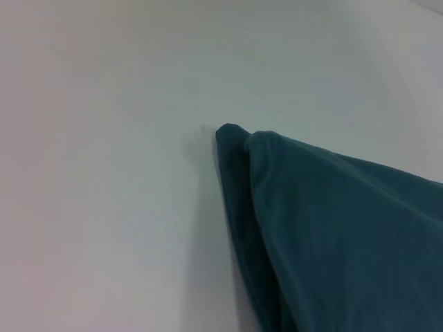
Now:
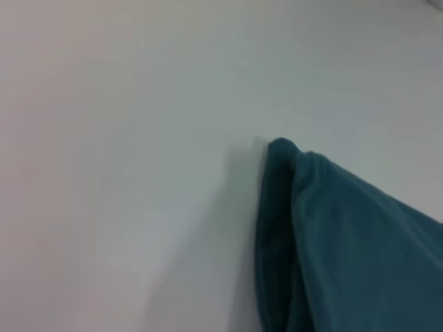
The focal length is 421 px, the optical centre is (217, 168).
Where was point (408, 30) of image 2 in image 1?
out of view
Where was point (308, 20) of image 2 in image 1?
out of view
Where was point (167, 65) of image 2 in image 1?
out of view
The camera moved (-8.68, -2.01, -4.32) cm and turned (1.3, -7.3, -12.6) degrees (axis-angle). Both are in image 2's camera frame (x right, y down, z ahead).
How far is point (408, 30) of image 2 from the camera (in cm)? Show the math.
In image 1: out of view, so can't triangulate
Depth ≈ 68.8 cm
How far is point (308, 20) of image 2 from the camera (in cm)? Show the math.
In image 1: out of view, so can't triangulate
Depth ≈ 53.4 cm
